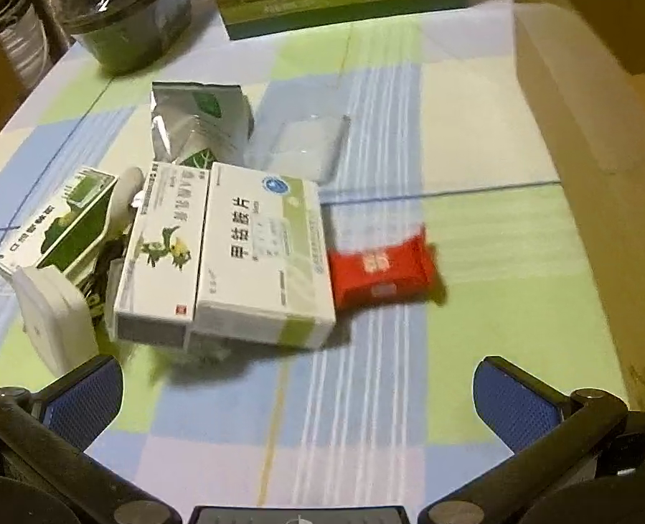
The additional distance from the camera to the surface at [483, 109], beyond the surface at [523, 238], is 8.9 cm.
Relative to the camera, the surface at [422, 410] sits at a depth of 25.3 cm.
The camera sees the surface at [441, 365] at a depth of 26.7 cm.
